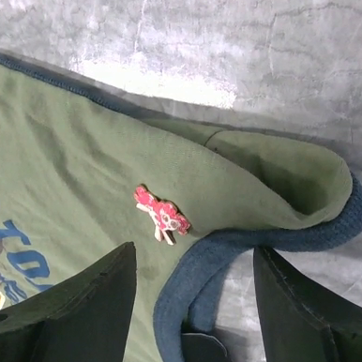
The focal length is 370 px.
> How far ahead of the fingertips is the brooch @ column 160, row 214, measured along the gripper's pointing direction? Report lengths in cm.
2.1cm in the pointing direction.
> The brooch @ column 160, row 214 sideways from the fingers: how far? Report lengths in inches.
My estimate is 0.6in left.
